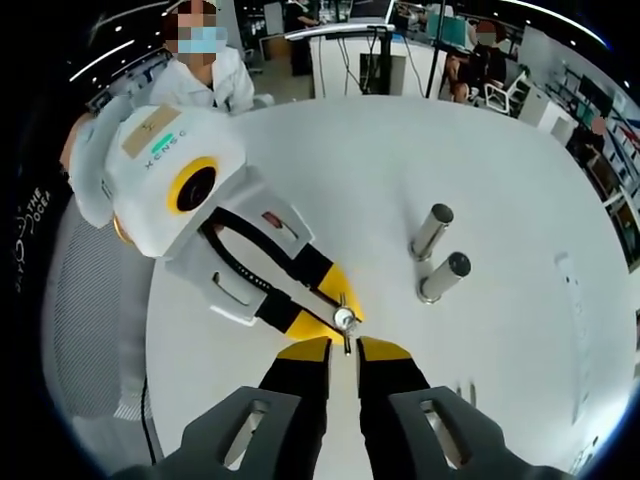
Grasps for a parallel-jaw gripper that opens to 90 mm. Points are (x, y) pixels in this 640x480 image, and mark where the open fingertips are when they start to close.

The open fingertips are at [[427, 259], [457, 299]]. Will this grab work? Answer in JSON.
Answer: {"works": true}

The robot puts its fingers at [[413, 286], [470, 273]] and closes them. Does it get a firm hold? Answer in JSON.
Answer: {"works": true}

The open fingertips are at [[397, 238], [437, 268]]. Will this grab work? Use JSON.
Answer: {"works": false, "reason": "misses"}

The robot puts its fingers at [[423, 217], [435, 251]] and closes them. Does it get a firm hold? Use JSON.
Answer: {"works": true}

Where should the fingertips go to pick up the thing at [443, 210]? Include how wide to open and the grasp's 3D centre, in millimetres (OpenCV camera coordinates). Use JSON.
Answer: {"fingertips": [[411, 220], [449, 246]], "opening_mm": 42, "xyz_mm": [87, -10, 175]}

